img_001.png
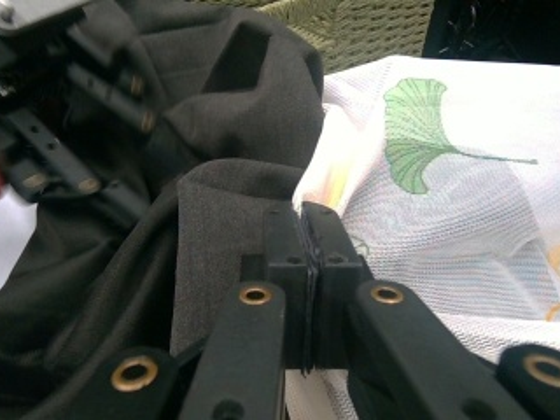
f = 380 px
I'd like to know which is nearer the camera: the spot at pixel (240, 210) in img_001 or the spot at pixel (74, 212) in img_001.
The spot at pixel (240, 210) in img_001.

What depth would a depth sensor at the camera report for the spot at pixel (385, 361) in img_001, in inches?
Approximately 2.3 inches.

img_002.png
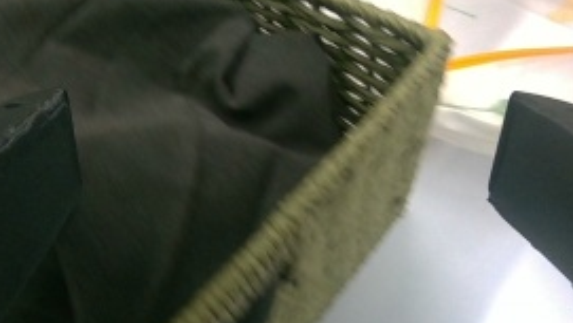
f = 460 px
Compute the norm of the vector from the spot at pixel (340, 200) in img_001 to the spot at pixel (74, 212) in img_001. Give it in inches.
Approximately 5.3 inches.

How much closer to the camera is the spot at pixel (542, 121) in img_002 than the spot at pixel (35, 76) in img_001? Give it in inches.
3.6 inches.

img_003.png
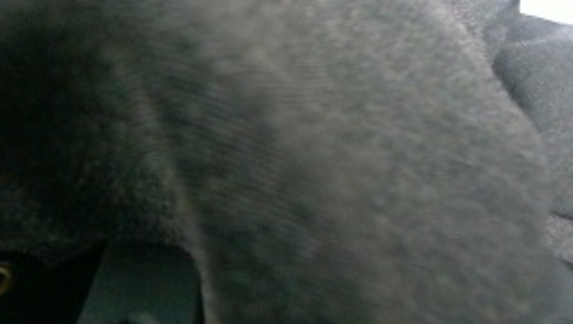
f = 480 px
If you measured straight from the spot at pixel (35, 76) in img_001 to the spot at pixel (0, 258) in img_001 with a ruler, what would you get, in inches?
Approximately 6.7 inches.

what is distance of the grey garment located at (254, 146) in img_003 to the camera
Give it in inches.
Approximately 2.7 inches.

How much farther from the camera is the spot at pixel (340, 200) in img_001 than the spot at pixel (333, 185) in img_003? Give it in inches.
3.4 inches.

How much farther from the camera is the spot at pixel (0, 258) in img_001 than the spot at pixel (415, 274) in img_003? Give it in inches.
8.1 inches.

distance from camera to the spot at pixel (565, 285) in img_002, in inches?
Approximately 9.1 inches.

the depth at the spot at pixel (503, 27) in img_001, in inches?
Approximately 62.9 inches.

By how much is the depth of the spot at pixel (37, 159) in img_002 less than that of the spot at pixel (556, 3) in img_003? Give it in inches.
9.5 inches.

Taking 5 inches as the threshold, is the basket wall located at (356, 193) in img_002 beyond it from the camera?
Yes.

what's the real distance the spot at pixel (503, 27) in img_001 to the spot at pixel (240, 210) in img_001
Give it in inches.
Approximately 74.5 inches.

